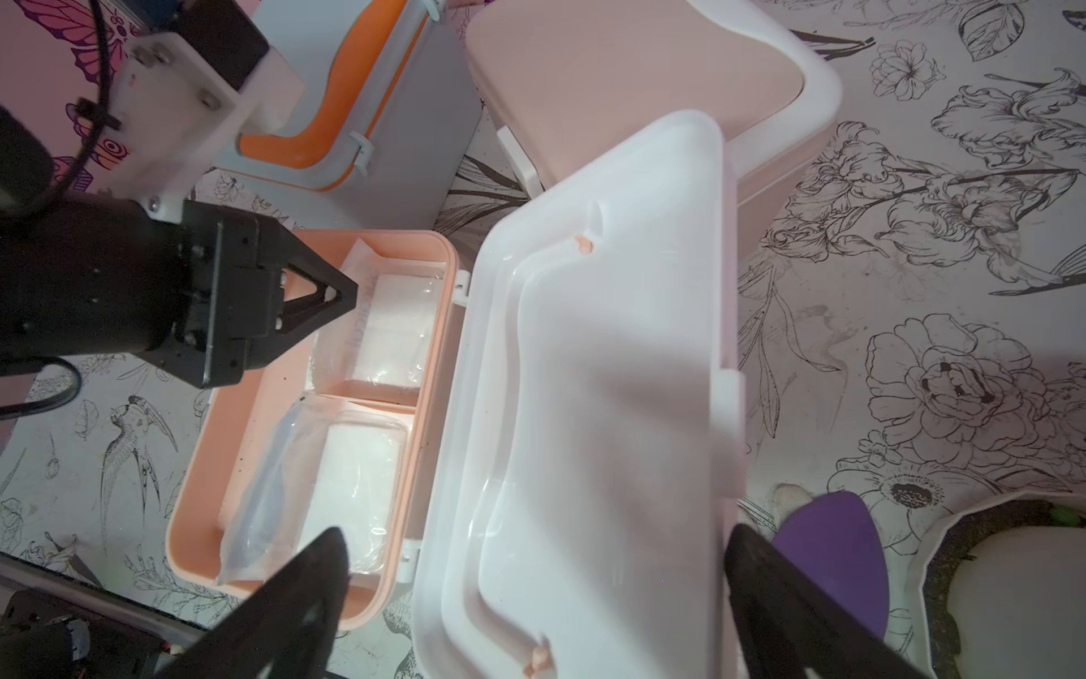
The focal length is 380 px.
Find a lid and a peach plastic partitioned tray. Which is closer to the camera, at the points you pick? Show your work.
Lid: pixel (582, 69), depth ~ 23.8 cm
Peach plastic partitioned tray: pixel (246, 411), depth ~ 27.4 cm
Depths: 23.8 < 27.4
Closer to the camera: lid
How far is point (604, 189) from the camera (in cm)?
18.6
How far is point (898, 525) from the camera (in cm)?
26.2
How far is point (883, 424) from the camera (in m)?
0.28
